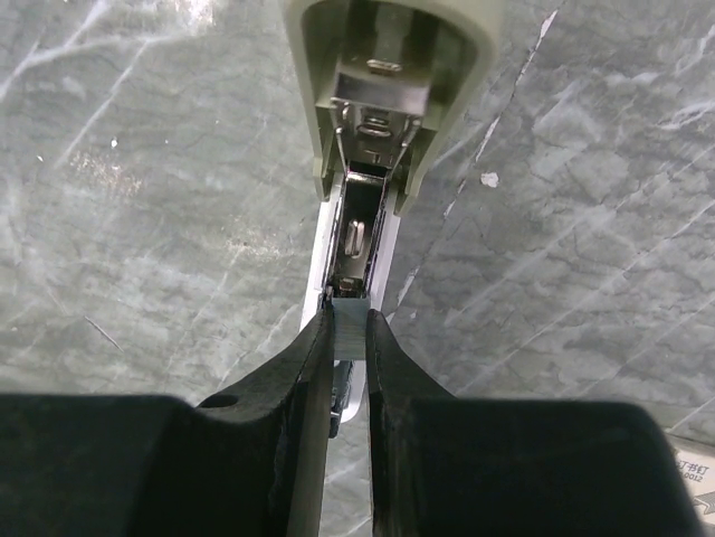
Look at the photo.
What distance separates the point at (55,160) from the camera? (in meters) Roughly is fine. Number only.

0.17

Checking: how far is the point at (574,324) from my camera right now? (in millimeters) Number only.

182

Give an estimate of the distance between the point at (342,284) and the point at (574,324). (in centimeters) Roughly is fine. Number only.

10

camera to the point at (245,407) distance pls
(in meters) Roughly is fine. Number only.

0.07

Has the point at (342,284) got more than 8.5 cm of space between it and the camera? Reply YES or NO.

YES

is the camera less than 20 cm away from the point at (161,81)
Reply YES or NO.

YES

